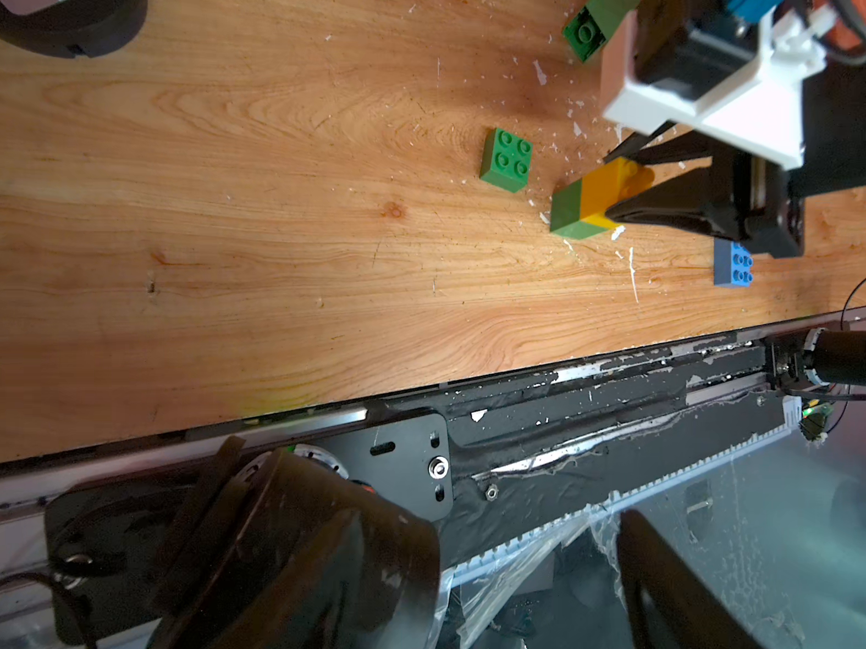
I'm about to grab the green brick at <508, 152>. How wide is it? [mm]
35

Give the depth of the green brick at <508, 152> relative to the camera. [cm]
27.0

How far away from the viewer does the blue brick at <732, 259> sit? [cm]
38.3

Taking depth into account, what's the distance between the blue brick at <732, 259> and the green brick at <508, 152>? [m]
0.269

